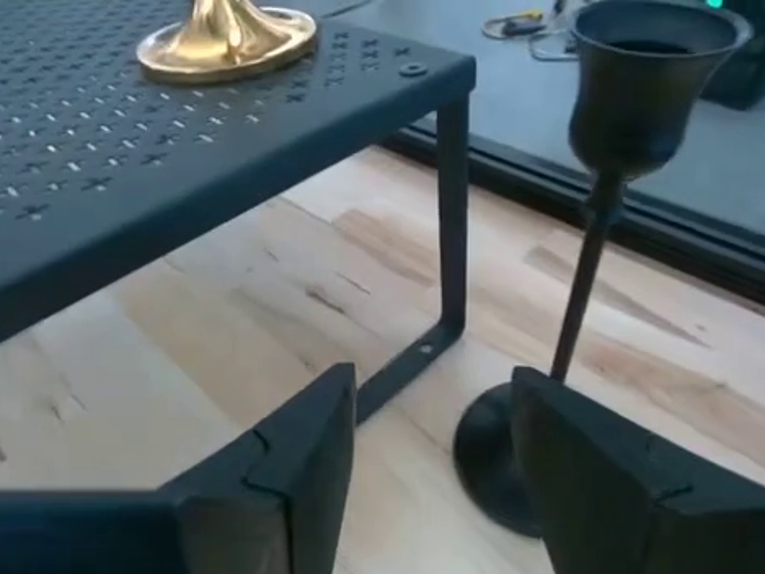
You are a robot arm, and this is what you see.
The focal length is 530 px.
Operator: Compared to the short gold holder at (237, 41), is the black holder at (632, 33) more to the left or to the right in this photo?
Robot: Right
Operator: To reach where the black holder at (632, 33) sits, must the short gold holder at (237, 41) move closer to the camera or farther from the camera?
Robot: Closer
